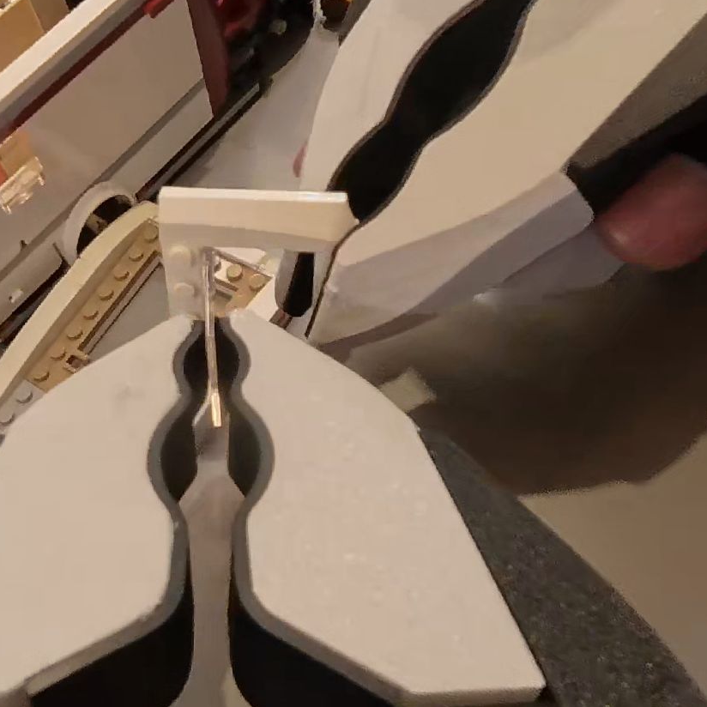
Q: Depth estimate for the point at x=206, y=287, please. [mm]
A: Roughly 139 mm.
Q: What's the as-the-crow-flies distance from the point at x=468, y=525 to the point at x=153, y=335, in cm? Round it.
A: Roughly 6 cm.
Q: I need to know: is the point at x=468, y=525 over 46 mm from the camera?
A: Yes.
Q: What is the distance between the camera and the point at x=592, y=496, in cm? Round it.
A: Roughly 18 cm.
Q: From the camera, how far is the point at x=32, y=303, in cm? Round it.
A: Roughly 20 cm.
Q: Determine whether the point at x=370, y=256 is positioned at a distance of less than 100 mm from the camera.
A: No.
